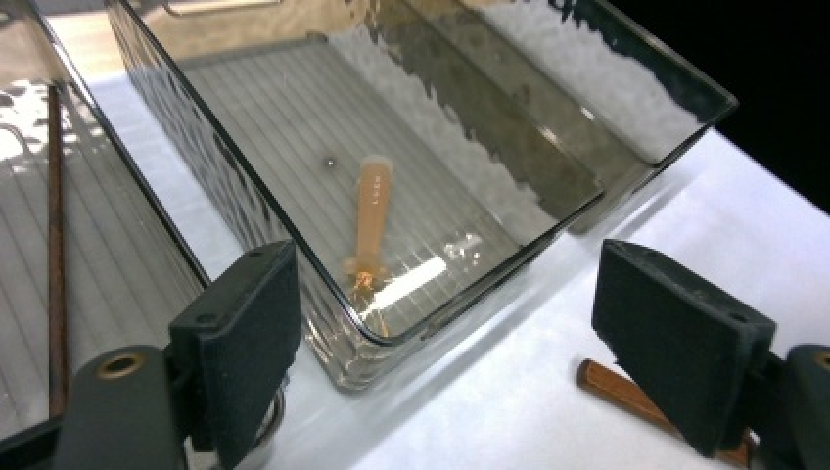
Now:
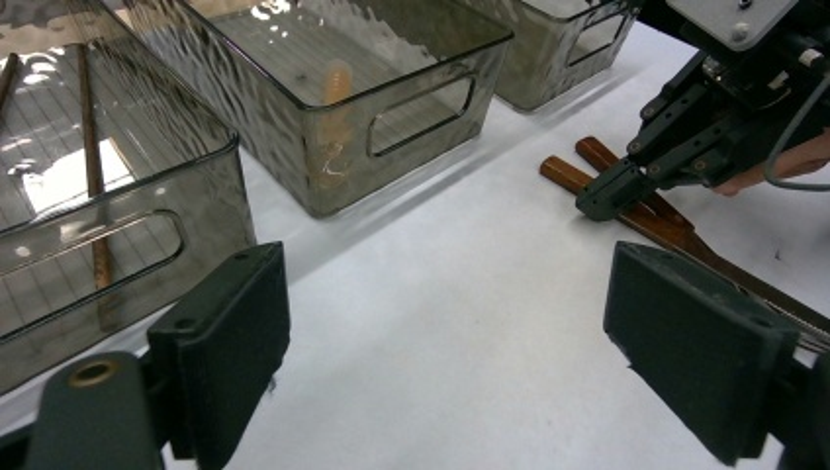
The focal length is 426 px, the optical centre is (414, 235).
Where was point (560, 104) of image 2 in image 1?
[612, 223]
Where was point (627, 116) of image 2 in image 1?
[677, 246]
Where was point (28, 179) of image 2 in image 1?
out of view
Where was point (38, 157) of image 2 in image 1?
out of view
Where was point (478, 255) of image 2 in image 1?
[527, 454]
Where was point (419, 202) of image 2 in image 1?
[463, 369]
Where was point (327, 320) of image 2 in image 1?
out of view
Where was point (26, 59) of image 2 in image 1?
out of view
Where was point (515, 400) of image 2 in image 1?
out of view
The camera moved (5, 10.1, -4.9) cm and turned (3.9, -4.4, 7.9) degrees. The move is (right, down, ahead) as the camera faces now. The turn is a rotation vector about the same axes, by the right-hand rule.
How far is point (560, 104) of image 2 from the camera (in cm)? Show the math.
Same point in image 1: (612, 223)
Lens distortion: small
Corrected for the turn = (612, 223) rotated by (-3.9, 4.4, -7.9) degrees = (651, 222)
Shift in y = 222 - 104 = 118 px
Pixels from centre = 222 - 235 = -13 px
Depth = (focal length * move down - pixels from centre * move ahead) / shift = (426 * 10.1 - (-13) * (-4.9)) / 118 = (4302.6 - 63.7) / 118 = 4238.9 / 118 = 35.9 cm
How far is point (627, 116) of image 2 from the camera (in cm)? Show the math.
Same point in image 1: (677, 246)
Lens distortion: small
Corrected for the turn = (677, 246) rotated by (-3.9, 4.4, -7.9) degrees = (726, 236)
Shift in y = 236 - 116 = 120 px
Pixels from centre = 236 - 235 = 1 px
Depth = (focal length * move down - pixels from centre * move ahead) / shift = (426 * 10.1 - 1 * (-4.9)) / 120 = (4302.6 - (-4.9)) / 120 = 4307.5 / 120 = 35.9 cm
